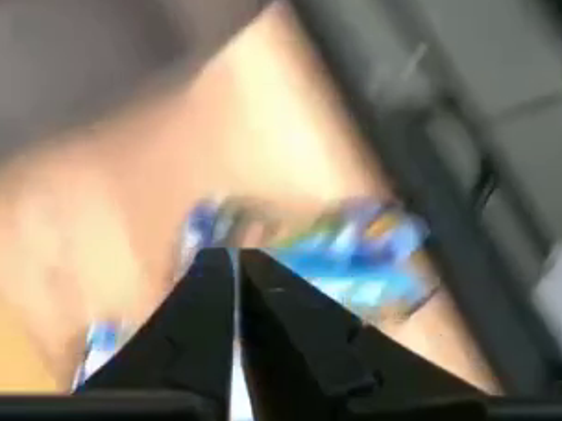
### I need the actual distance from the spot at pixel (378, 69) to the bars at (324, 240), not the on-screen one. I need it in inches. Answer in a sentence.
The spot at pixel (378, 69) and the bars at (324, 240) are 5.3 inches apart.

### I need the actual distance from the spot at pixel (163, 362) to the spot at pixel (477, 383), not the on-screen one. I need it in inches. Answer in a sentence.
The spot at pixel (163, 362) and the spot at pixel (477, 383) are 13.3 inches apart.

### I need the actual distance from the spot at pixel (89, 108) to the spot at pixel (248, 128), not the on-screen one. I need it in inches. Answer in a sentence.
The spot at pixel (89, 108) and the spot at pixel (248, 128) are 3.6 inches apart.

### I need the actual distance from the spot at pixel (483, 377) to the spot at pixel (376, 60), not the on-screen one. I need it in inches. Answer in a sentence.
The spot at pixel (483, 377) and the spot at pixel (376, 60) are 7.8 inches apart.

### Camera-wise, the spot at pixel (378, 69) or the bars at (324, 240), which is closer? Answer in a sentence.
The spot at pixel (378, 69) and the bars at (324, 240) differ in depth, and the closer of them is the bars at (324, 240).

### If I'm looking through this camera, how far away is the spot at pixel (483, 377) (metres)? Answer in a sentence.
Along the camera's viewing axis, the spot at pixel (483, 377) is 0.372 metres out.

